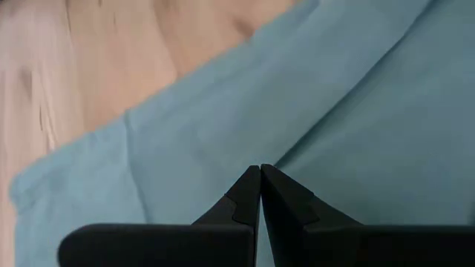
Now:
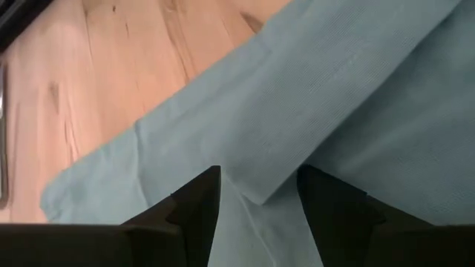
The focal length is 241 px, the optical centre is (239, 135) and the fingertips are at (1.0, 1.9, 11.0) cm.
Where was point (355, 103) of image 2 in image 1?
[333, 101]
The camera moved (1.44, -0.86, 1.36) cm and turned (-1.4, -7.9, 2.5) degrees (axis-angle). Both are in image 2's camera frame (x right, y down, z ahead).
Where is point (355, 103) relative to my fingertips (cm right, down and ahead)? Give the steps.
Match in image 1: (333, 101)
Lens distortion: small
With the camera's turn undone = (333, 101) rotated by (1.4, 7.9, -2.5) degrees = (372, 87)
Disparity in x = 372 - 355 = 17 px
Pixels from centre = 372 - 239 = 133 px
Depth = (focal length · move right - pixels from centre · move ahead) / disparity = (241 · 1.44 - 133 · 1.36) / 17 = (347.04 - 180.88) / 17 = 166.16 / 17 = 9.8 cm
Right of the camera = (x - centre x) · depth / focal length = (355 - 239) · 9.8 / 241 = 4.7 cm
Down from the camera = (y - centre y) · depth / focal length = (103 - 135) · 9.8 / 241 = -1.3 cm
From the fingertips = (right, down, depth) - fingertips = (4.7, -1.3, 9.8) - (1.0, 1.9, 11.0) = (3.7, -3.2, -1.2) cm
Between the fingers? no
